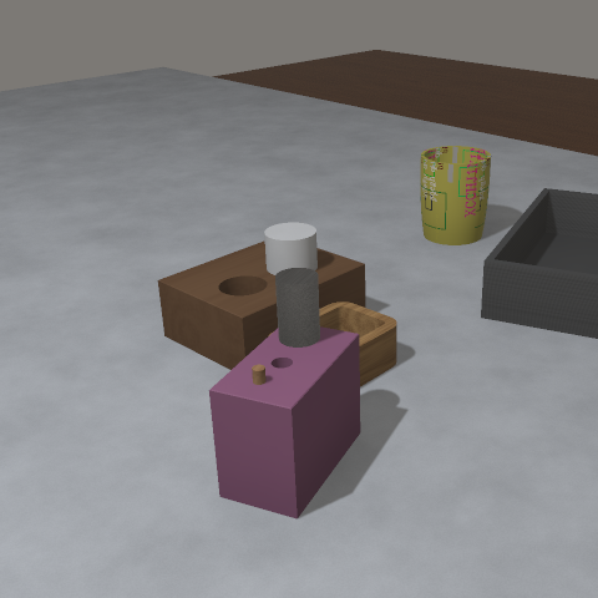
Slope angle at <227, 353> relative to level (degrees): 90 deg
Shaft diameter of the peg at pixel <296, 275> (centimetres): 2.2 centimetres
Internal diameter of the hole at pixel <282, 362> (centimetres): 1.1 centimetres
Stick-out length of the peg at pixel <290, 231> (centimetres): 2.7 centimetres
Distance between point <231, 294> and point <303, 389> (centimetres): 19.3 centimetres
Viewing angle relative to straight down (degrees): 65 deg
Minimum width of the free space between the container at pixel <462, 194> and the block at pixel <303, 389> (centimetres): 29.5 centimetres
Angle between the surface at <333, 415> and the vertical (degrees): 0 deg
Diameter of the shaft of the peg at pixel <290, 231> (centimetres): 3.6 centimetres
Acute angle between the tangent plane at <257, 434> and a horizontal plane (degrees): 90 deg
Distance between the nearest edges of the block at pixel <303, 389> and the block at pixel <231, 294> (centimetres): 5.5 centimetres
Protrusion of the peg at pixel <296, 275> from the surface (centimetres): 3.6 centimetres
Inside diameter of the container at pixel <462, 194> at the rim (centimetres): 5.5 centimetres
